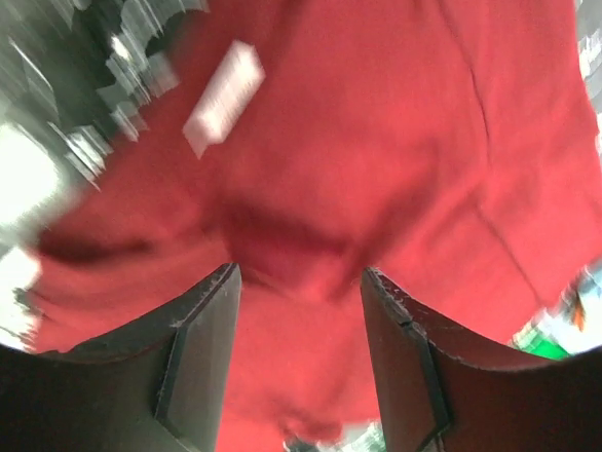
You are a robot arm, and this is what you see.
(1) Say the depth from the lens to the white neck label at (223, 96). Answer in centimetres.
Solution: 15.3 cm
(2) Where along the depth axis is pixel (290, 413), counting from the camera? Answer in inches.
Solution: 12.6 in
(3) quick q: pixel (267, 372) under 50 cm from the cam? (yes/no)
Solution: Yes
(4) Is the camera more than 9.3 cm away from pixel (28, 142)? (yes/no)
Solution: Yes
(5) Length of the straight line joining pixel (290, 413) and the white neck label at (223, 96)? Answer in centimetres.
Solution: 26.2 cm
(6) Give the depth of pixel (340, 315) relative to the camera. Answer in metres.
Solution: 0.277 m
